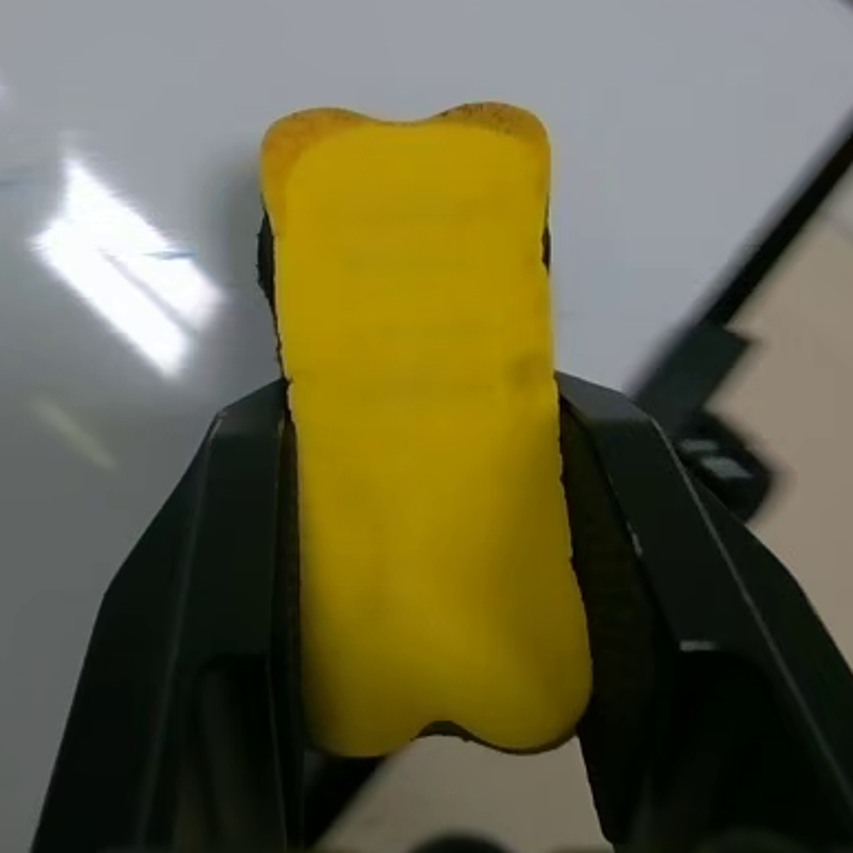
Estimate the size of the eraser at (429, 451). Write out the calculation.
Physical span ≈ 6.3 cm
Edge pixels: (402, 121), (452, 729)
Span in the image = sqrt((452 - 402)^2 + (729 - 121)^2) = 610 px
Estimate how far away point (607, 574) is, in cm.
7.2
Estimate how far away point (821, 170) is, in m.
0.124
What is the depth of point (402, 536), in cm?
7.9
